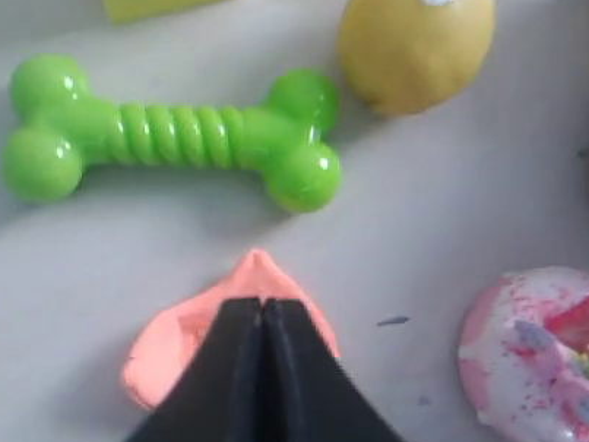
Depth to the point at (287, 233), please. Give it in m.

Depth: 0.301 meters.

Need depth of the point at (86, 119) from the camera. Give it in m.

0.270 meters, roughly.

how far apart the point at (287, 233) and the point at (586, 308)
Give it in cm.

Just about 11.5 centimeters.

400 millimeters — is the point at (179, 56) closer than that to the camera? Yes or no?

Yes.

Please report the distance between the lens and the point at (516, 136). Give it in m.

The point at (516, 136) sits about 0.324 meters away.

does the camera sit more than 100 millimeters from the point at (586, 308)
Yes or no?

Yes.

